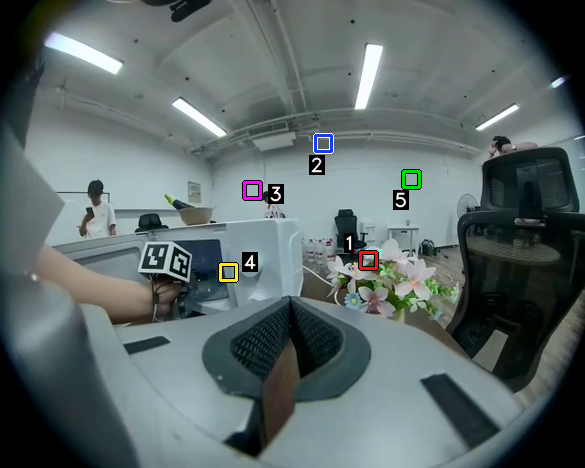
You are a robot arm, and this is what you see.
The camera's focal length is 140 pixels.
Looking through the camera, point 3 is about 3.58 m away.
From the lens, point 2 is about 3.09 m away.
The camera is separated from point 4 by 0.29 m.
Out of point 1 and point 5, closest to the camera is point 1.
